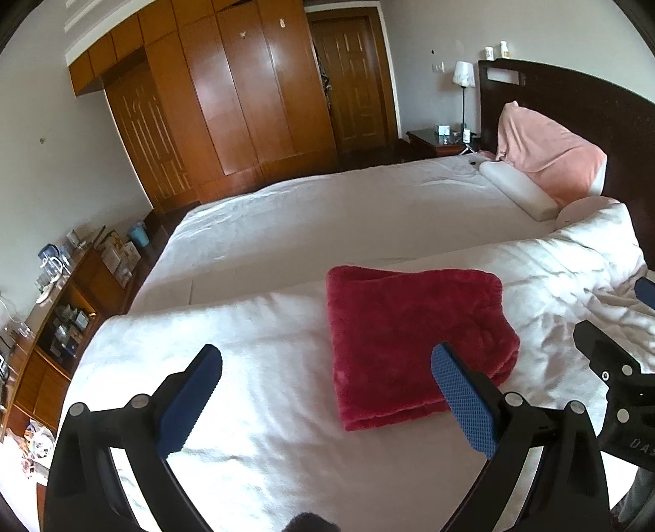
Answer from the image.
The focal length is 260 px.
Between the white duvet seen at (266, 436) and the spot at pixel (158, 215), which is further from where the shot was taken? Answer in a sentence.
Of the pair the spot at pixel (158, 215) and the white duvet seen at (266, 436), the one farther out is the spot at pixel (158, 215).
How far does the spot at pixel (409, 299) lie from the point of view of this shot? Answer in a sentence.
Along the camera's viewing axis, the spot at pixel (409, 299) is 0.43 metres out.
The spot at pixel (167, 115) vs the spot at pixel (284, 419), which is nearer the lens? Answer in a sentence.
From the camera's viewpoint, the closer of the spot at pixel (167, 115) and the spot at pixel (284, 419) is the spot at pixel (284, 419).
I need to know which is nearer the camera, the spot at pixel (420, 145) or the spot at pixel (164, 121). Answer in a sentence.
Weighing the spot at pixel (420, 145) against the spot at pixel (164, 121) for camera distance, the nearer is the spot at pixel (420, 145).
